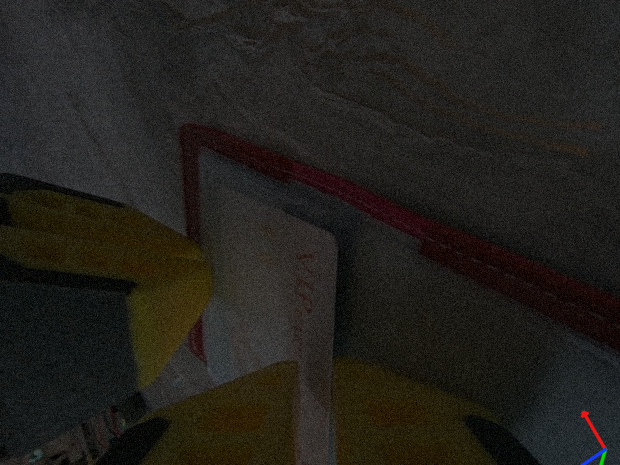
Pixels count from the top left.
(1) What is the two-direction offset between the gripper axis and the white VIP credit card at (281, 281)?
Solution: Left 0.4 inches, up 0.6 inches.
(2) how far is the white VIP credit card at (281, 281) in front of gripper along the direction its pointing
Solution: About 0.7 inches.
